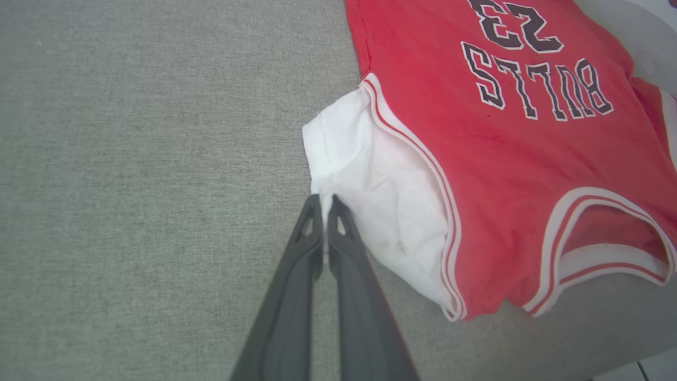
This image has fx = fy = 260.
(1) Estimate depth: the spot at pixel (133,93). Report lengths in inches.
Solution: 6 inches
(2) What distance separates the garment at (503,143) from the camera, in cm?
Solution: 19 centimetres
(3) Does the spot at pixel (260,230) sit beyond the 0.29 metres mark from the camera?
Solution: No
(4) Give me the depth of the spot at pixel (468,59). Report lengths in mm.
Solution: 224 millimetres
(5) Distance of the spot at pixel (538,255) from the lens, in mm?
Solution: 161 millimetres
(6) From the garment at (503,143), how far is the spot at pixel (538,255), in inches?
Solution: 3 inches
